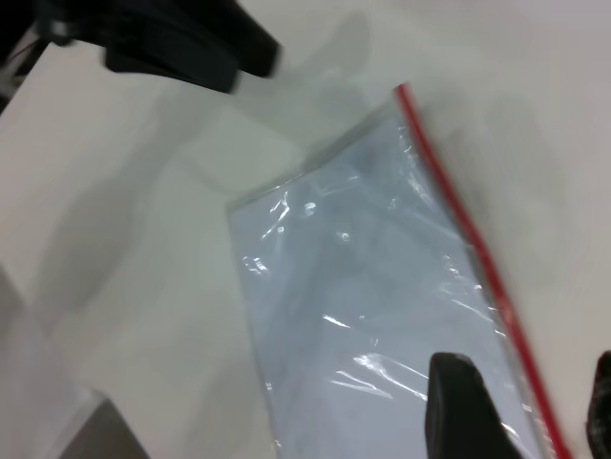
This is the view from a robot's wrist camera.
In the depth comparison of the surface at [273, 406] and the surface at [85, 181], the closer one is the surface at [273, 406].
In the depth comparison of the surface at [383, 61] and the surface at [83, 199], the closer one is the surface at [383, 61].
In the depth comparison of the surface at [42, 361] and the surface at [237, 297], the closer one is the surface at [237, 297].
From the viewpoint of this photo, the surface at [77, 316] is 660 mm away.
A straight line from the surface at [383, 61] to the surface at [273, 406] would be 336 mm long.
